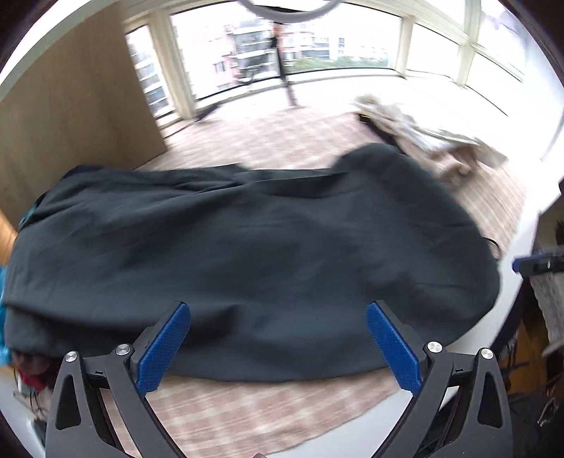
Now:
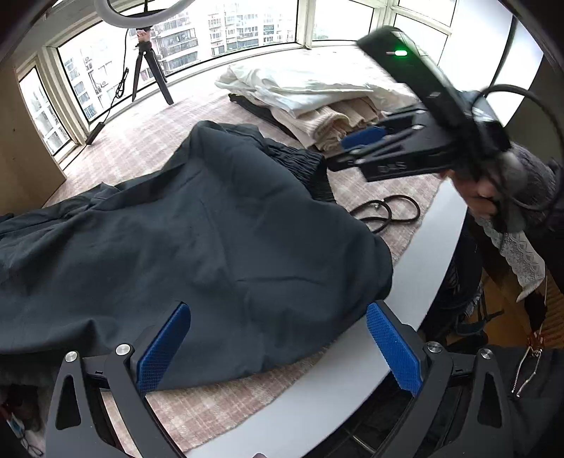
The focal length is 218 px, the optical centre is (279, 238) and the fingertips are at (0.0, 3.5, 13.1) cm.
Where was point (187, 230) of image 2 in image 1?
[362, 233]
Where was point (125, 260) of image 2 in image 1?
[284, 248]
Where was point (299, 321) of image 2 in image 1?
[454, 317]
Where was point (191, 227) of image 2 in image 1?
[367, 232]
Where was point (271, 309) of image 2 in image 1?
[436, 308]
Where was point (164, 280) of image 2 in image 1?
[330, 275]
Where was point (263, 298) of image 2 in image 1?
[433, 299]
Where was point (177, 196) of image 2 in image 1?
[344, 200]
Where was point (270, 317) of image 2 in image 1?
[433, 314]
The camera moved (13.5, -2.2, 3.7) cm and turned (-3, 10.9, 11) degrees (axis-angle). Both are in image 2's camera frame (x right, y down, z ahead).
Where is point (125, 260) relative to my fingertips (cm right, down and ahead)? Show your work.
Same point in image 1: (284, 248)
Lens distortion: too large to triangulate
Depth ≈ 19.7 cm
Right of the camera ≈ -17.1 cm
Down from the camera ≈ 2.5 cm
Offset = (right, down, depth) − fingertips = (-17.1, 2.5, 19.7) − (0.0, 3.5, 13.1) = (-17.1, -1.0, 6.6) cm
If I closed now, would that point be between the fingertips? no
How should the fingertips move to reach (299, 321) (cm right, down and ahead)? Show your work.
Same point in image 1: (454, 317)
Lens distortion: too large to triangulate
Depth ≈ 16.3 cm
Right of the camera ≈ 1.6 cm
Down from the camera ≈ 6.6 cm
Offset = (right, down, depth) − fingertips = (1.6, 6.6, 16.3) − (0.0, 3.5, 13.1) = (1.6, 3.1, 3.2) cm
If I closed now, would that point be between the fingertips? no
